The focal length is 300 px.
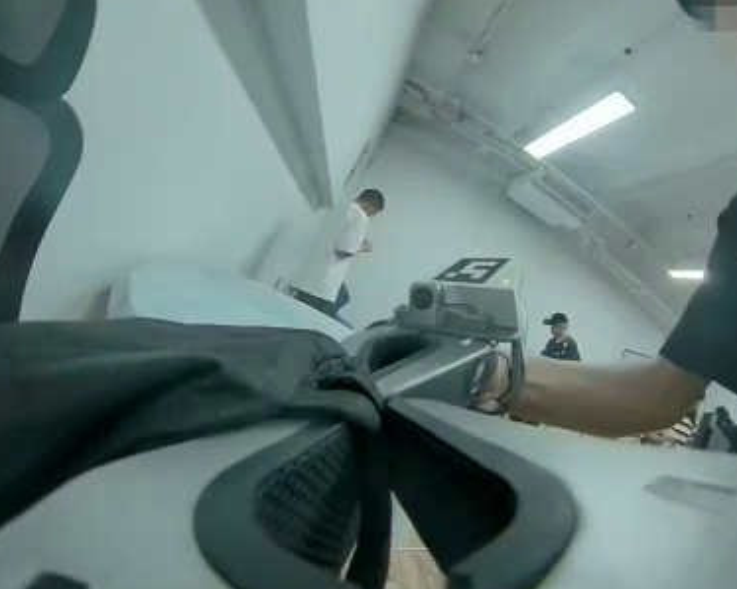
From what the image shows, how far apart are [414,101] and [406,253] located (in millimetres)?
1883

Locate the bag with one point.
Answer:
[64,406]

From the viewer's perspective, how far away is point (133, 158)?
1.679 feet

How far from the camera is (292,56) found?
73.6 centimetres

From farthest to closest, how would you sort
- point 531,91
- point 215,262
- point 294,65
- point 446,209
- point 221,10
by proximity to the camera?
point 446,209, point 531,91, point 215,262, point 294,65, point 221,10

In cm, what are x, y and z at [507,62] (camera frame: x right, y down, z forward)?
(128.0, -206.2, 207.5)

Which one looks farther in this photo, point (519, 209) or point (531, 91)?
point (519, 209)

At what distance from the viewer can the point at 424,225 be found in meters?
3.733

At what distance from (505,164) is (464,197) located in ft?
2.590

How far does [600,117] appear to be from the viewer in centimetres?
162.9

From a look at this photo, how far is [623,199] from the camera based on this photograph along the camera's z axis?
9.757ft

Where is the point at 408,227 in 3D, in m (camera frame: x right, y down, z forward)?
(0.522, -0.856, 3.723)

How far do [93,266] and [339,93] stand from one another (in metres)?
1.146

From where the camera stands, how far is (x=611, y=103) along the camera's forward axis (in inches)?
57.24

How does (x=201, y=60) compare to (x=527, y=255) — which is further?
(x=527, y=255)

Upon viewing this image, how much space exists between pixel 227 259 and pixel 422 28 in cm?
242.5

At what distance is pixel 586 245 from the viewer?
3548mm

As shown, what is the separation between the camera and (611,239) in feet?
11.369
